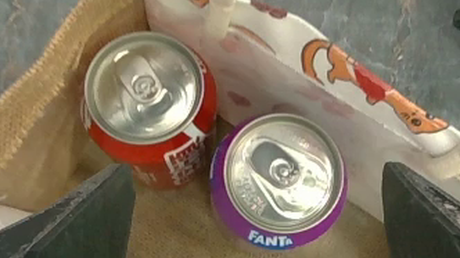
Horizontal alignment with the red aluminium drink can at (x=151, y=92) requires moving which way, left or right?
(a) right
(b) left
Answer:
b
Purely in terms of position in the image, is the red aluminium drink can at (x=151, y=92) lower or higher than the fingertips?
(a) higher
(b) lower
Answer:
a
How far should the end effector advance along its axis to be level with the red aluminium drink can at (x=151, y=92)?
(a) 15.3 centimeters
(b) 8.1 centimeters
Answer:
b
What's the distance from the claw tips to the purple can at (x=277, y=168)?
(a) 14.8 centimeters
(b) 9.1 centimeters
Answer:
b
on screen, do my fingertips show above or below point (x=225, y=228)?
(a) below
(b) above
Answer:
b
